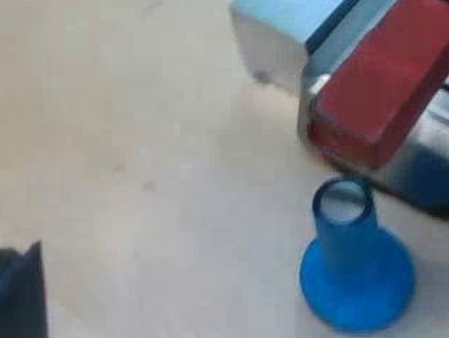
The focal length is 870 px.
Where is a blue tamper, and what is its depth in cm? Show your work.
Pixel: (356, 271)
Opposite edges: (307, 248), (414, 266)
Apparent size = √((414 - 307)² + (266 - 248)²) = 109 px
True size ≈ 4.7 cm
Depth = focal length · true size / apparent size = 870 · 4.7 / 109 = 37.5 cm
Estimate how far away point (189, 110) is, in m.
0.470
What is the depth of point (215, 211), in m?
0.427
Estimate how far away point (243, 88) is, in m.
0.473
